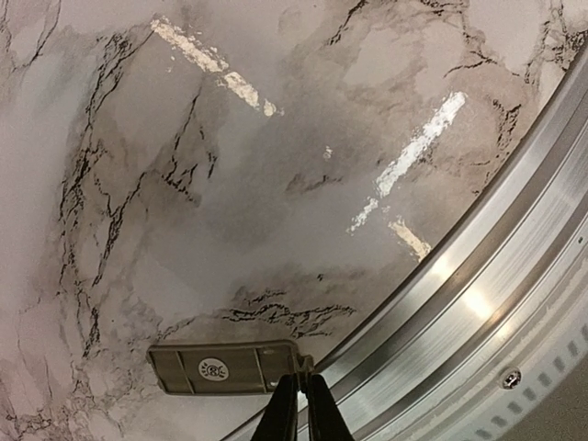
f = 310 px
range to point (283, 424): 0.064 metres.
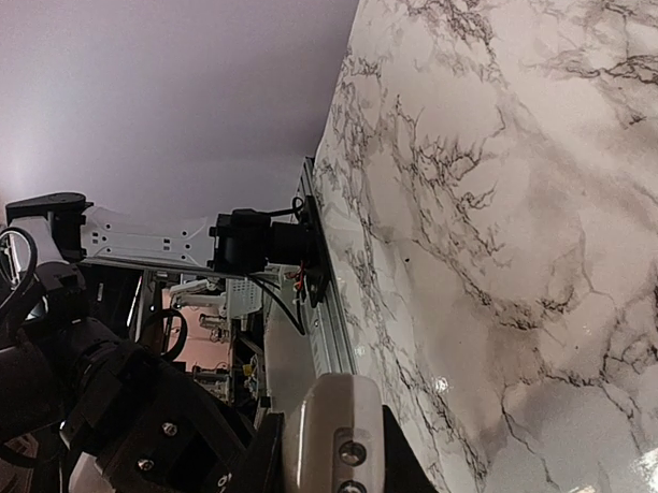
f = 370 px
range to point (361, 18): 0.436 metres.
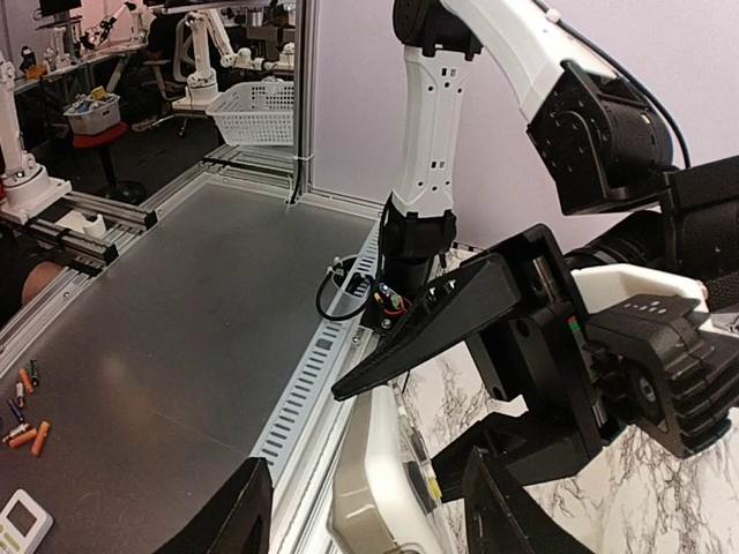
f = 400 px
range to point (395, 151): 0.683 metres.
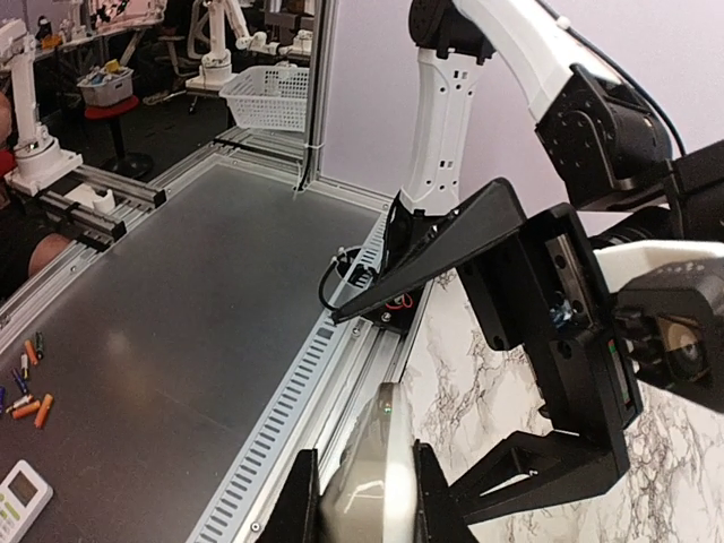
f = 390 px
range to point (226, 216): 0.654 metres.
